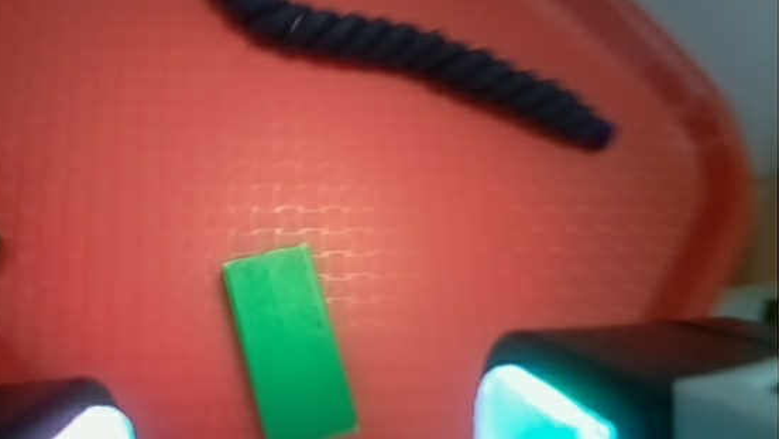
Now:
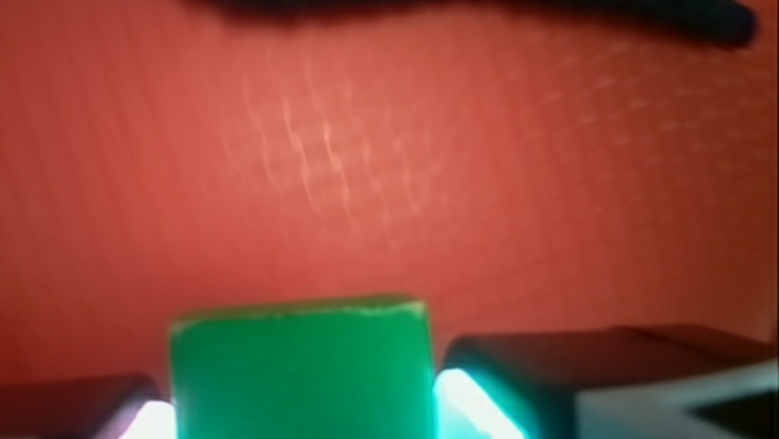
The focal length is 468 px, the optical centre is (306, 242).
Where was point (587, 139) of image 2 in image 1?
[466, 181]
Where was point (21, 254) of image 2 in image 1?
[56, 145]
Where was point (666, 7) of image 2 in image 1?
[532, 108]
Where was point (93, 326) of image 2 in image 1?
[90, 209]
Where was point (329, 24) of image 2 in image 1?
[313, 64]
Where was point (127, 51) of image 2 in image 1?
[178, 40]
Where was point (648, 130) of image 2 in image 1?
[510, 187]
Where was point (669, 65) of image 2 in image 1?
[532, 150]
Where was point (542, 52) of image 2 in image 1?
[446, 119]
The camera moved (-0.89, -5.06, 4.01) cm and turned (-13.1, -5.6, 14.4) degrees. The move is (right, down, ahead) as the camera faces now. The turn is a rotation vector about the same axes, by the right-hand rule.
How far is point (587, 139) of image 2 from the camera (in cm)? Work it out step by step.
Same point in image 1: (466, 181)
Lens distortion: too large to triangulate
Depth by eye ~ 11.7 cm
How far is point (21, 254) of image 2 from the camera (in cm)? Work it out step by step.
Same point in image 1: (56, 145)
Lens distortion: small
With the camera's turn undone = (56, 145) rotated by (13.1, 5.6, -14.4) degrees = (70, 98)
Parallax in y = 98 - 254 = -156 px
Pixels from centre = 98 - 242 = -144 px
Depth = (focal length * move down - pixels from centre * move ahead) / parallax = (468 * (-5.06) - (-144) * 4.01) / (-156) = (-2368.08 - (-577.44)) / (-156) = -1790.64 / (-156) = 11.5 cm
